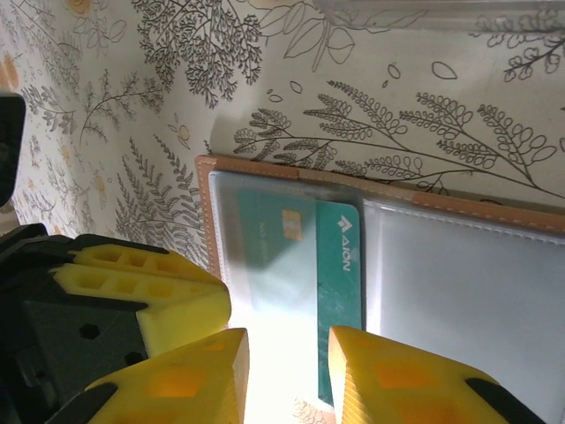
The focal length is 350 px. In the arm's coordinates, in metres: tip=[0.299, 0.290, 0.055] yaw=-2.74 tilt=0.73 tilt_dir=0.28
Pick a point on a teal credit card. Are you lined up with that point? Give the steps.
Teal credit card: at (338, 231)
Where the gripper would land if it went straight down: (348, 295)
Gap right in the image ≈ -0.005 m
Gap up in the image ≈ 0.022 m
Image right, in the arm's axes = (cos(yaw), sin(yaw)) = (cos(-2.74), sin(-2.74)) = (-0.920, -0.391)
Image up, in the arm's axes = (-sin(yaw), cos(yaw)) = (0.391, -0.920)
Move = gap right · image right + gap up · image up = -0.005 · (-0.920, -0.391) + 0.022 · (0.391, -0.920) = (0.013, -0.018) m
Goal = tip + move = (0.299, 0.290) + (0.013, -0.018) = (0.312, 0.272) m
Distance to move = √(0.013² + (-0.018)²) = 0.022 m
Lined up (within 0.02 m)? 0.022 ≥ 0.02, so no
